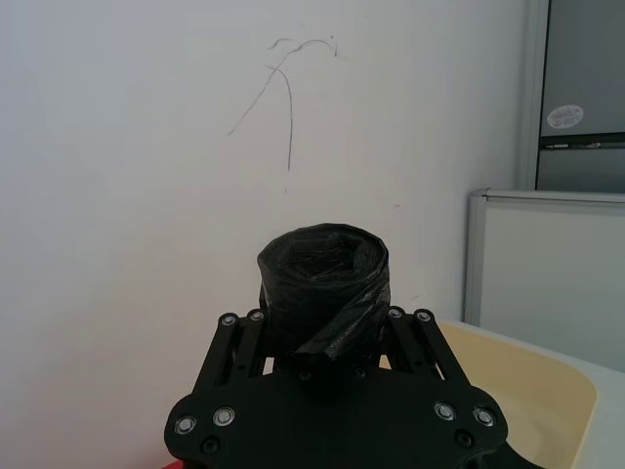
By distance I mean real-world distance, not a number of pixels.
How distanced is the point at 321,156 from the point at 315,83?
74 millimetres

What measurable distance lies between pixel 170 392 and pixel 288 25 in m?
0.355

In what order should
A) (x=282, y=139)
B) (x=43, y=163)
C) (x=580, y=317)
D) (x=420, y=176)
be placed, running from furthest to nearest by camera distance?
(x=580, y=317) → (x=420, y=176) → (x=282, y=139) → (x=43, y=163)

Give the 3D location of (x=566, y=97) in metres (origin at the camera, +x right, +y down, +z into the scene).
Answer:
(0.536, -0.291, 0.799)

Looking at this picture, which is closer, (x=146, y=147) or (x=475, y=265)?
(x=146, y=147)

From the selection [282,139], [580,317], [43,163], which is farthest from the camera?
[580,317]

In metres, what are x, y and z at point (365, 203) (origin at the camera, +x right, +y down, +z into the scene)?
(0.068, -0.041, 0.486)

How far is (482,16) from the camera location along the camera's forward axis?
1.990 ft

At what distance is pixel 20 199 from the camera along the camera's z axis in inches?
9.71

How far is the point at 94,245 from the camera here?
28.3 cm

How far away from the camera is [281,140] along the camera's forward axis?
14.65 inches

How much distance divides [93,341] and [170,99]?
0.198 metres

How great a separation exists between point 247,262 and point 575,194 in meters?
0.568

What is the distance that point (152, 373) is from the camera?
0.339 m

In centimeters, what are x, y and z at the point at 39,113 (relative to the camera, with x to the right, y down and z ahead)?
(-17.4, -7.8, 24.3)

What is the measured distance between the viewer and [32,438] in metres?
0.282

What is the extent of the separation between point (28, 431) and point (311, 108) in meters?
0.358

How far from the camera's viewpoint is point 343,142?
0.432 m

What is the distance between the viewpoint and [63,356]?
0.938 ft

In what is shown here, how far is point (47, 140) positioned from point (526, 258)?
73.5cm

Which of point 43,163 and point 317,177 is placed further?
point 317,177

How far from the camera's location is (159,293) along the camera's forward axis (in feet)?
1.073

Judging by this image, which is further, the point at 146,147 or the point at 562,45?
the point at 562,45
